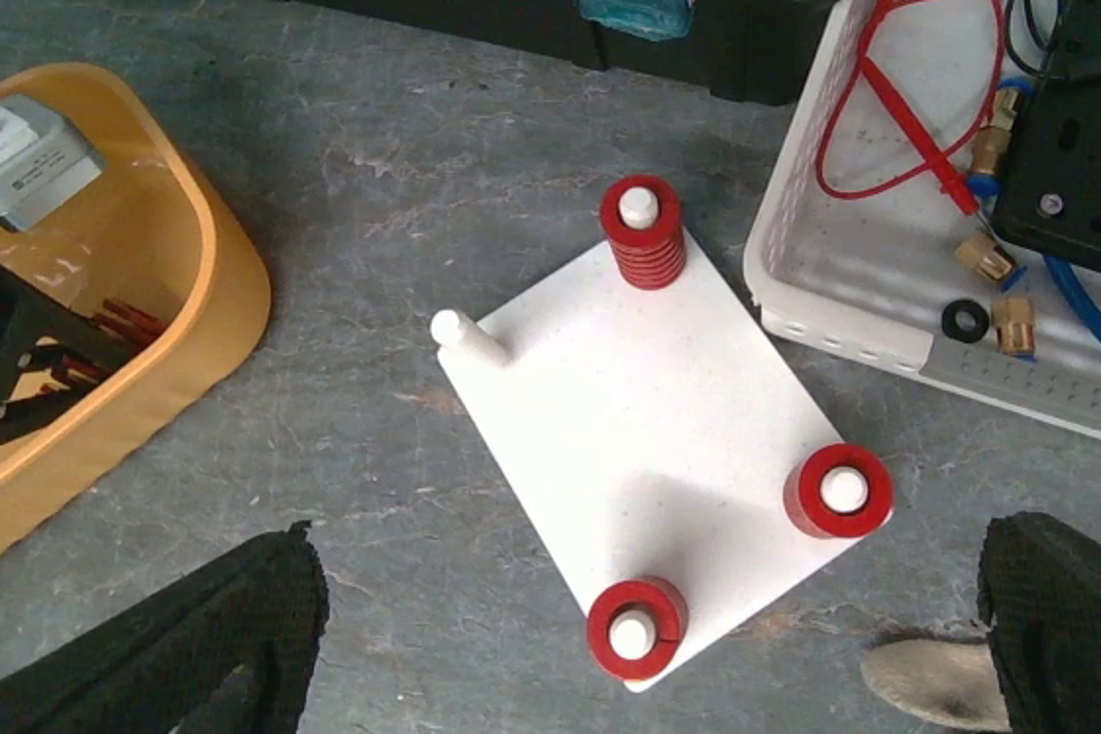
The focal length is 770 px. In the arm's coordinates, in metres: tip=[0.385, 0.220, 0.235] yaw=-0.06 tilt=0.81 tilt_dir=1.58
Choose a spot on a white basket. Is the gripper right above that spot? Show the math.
White basket: at (852, 279)
Where the gripper would land: (678, 567)
Error right in the image ≈ 0.076 m
Error up in the image ≈ 0.117 m
Image right, in the arm's axes = (cos(yaw), sin(yaw)) = (cos(-0.06), sin(-0.06)) = (0.998, -0.060)
Image up, in the arm's axes = (-sin(yaw), cos(yaw)) = (0.060, 0.998)
Move = error right · image right + error up · image up = 0.076 · (0.998, -0.060) + 0.117 · (0.060, 0.998) = (0.083, 0.112) m
New position = tip + move = (0.385, 0.220) + (0.083, 0.112) = (0.468, 0.332) m
Length of the move = √(0.083² + 0.112²) = 0.139 m
Lined up (within 0.02 m)? 0.139 ≥ 0.02, so no
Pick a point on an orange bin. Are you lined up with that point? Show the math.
Orange bin: at (150, 240)
Where the gripper would land: (678, 567)
Error right in the image ≈ -0.256 m
Error up in the image ≈ 0.150 m
Image right, in the arm's axes = (cos(yaw), sin(yaw)) = (cos(-0.06), sin(-0.06)) = (0.998, -0.060)
Image up, in the arm's axes = (-sin(yaw), cos(yaw)) = (0.060, 0.998)
Move = error right · image right + error up · image up = -0.256 · (0.998, -0.060) + 0.150 · (0.060, 0.998) = (-0.246, 0.165) m
New position = tip + move = (0.385, 0.220) + (-0.246, 0.165) = (0.139, 0.385) m
Length of the move = √((-0.246)² + 0.165²) = 0.296 m
Lined up (within 0.02 m)? 0.296 ≥ 0.02, so no
